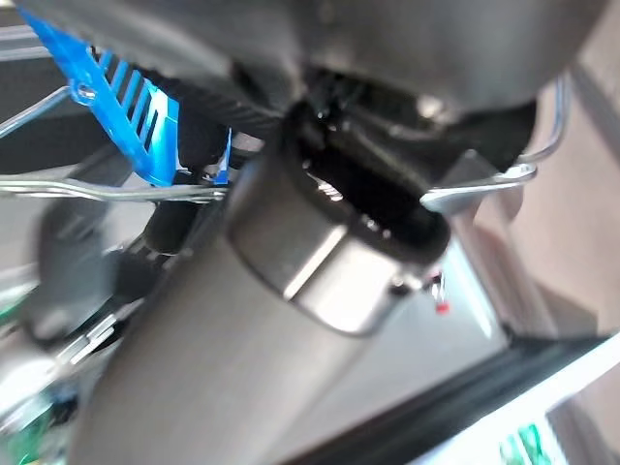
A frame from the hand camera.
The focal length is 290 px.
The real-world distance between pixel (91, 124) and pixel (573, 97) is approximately 1.078 m.
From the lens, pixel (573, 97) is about 0.663 m away.
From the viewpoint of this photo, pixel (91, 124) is 0.627 m away.
